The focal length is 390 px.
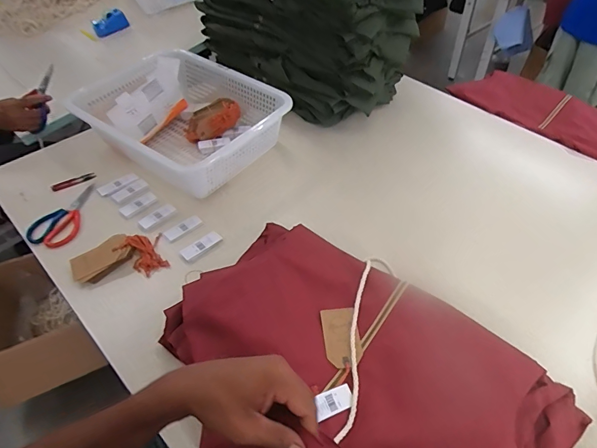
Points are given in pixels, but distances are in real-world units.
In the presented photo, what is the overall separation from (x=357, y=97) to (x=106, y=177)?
2.223 feet

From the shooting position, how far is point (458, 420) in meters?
0.500

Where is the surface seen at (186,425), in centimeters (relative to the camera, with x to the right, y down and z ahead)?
(-17.4, 31.6, 60.2)

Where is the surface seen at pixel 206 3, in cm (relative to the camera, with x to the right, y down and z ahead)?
(-25.7, -62.3, 114.5)

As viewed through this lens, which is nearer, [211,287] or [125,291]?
[211,287]

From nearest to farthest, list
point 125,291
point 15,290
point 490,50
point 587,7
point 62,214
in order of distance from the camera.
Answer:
1. point 125,291
2. point 62,214
3. point 15,290
4. point 587,7
5. point 490,50

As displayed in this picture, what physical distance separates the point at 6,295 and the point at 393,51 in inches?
60.33

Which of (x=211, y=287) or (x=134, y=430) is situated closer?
(x=134, y=430)

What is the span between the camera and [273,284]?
0.641m

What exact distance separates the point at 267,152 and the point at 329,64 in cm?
29.6

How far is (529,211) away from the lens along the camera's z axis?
114.5 centimetres

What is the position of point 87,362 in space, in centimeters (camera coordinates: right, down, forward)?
(-64.2, 42.5, 121.2)

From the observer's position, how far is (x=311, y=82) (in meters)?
1.046

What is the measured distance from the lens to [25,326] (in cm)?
147.3

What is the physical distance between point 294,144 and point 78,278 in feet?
1.965

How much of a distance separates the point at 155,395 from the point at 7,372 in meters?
1.143

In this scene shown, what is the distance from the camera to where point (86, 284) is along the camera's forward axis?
779 mm

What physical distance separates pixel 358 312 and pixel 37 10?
1.621 meters

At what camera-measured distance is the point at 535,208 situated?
3.730 feet

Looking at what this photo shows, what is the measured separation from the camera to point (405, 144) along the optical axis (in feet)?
3.724

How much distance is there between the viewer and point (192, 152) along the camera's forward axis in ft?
3.500

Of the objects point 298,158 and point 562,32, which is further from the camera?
point 562,32

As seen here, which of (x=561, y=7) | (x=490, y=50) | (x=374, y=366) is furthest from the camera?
(x=490, y=50)
